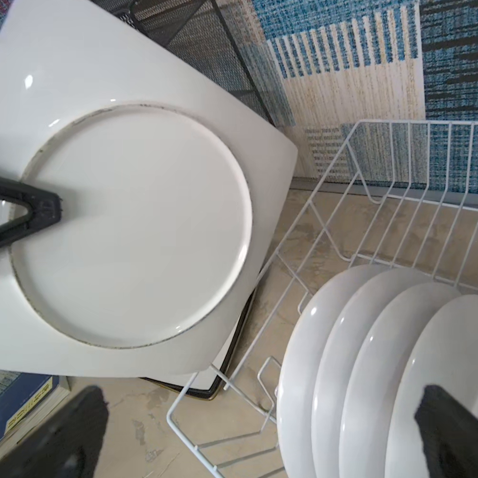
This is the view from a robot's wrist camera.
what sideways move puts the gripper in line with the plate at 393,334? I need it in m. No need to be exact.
Right 0.09 m.
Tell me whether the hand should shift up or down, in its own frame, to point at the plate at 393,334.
Down.
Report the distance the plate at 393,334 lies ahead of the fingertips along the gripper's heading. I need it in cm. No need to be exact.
10 cm.
